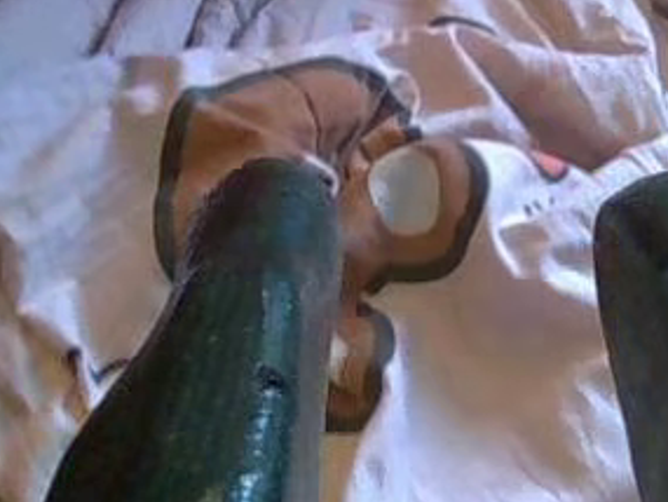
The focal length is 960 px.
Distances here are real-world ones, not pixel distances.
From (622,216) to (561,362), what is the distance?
348 millimetres

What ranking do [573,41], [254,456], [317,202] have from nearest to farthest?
[254,456] < [317,202] < [573,41]

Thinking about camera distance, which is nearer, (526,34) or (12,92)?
(12,92)

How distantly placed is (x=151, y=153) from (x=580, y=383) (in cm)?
22.4

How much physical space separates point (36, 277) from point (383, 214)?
16.1 centimetres

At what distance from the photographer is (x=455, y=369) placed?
44.1 centimetres

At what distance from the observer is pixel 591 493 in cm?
40.1

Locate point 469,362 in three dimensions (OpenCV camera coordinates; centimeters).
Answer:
(6.3, 5.1, 44.4)

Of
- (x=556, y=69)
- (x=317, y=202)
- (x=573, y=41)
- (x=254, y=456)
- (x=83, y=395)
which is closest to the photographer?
(x=254, y=456)

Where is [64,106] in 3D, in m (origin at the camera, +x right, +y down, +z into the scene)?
(-0.128, -0.069, 0.456)

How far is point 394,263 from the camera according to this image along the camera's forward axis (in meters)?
0.470

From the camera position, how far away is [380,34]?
1.802 feet

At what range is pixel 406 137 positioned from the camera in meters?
0.495

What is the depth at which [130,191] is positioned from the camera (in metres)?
0.443

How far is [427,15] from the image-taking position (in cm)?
63.6

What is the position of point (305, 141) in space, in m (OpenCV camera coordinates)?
(-0.015, -0.055, 0.474)

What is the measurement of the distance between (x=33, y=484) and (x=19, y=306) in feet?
0.237

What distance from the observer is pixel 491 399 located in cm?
43.1

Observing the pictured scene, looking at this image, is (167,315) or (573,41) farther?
(573,41)

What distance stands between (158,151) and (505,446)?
207mm

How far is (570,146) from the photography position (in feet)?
1.744

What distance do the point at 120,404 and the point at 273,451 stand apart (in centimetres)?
1.2

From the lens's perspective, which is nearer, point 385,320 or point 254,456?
point 254,456
